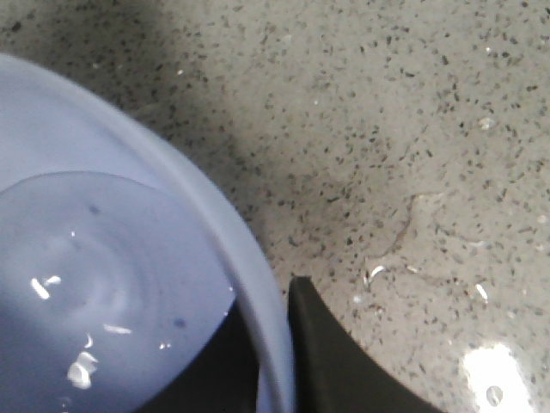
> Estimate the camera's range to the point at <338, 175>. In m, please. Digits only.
0.153
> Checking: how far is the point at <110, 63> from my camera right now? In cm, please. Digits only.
15.9
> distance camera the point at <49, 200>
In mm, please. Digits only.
148
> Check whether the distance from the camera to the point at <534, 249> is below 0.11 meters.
Nope.
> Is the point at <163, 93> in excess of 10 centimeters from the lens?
Yep.
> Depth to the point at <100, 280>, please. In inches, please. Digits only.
6.0
